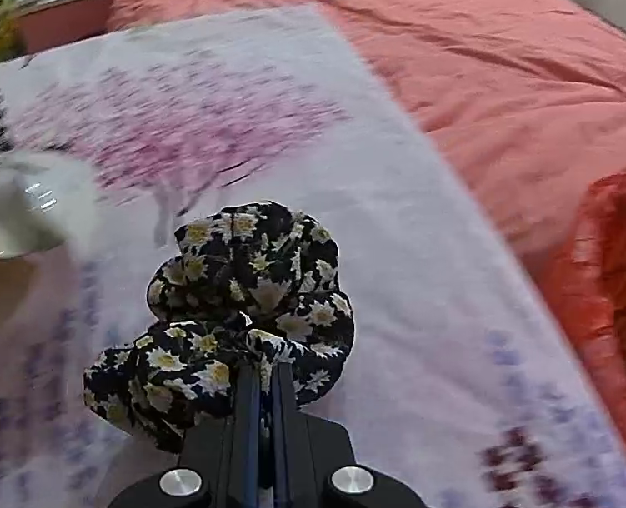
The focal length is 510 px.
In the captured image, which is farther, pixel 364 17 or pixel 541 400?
pixel 364 17

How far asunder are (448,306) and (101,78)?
305mm

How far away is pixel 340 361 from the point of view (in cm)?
14.1

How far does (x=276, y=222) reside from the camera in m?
0.154

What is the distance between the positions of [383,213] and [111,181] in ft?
0.459

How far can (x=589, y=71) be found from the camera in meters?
0.960

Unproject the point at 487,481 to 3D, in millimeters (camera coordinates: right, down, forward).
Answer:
(54, 68, 138)

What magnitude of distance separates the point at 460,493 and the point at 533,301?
3.34 inches

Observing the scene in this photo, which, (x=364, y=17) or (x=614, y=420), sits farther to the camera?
(x=364, y=17)

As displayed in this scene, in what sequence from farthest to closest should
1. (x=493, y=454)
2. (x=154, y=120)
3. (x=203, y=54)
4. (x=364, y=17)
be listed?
(x=364, y=17), (x=203, y=54), (x=154, y=120), (x=493, y=454)

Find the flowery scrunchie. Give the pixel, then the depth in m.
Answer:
(243, 311), 0.145 m

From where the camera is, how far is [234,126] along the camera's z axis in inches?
11.22

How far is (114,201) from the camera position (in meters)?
0.239

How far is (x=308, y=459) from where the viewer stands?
0.086m

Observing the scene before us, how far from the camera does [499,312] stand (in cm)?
18.3

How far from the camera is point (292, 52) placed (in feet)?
1.192

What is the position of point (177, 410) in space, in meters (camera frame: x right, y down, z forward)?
(-0.032, 0.038, 0.117)

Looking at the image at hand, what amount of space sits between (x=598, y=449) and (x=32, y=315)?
8.57 inches
